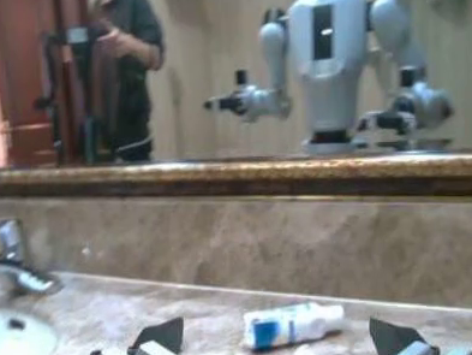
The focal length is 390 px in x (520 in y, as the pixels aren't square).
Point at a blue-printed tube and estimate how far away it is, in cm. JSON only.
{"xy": [288, 324], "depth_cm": 53.7}
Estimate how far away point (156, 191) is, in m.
0.73
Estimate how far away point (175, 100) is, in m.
2.87
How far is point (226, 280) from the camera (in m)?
0.71
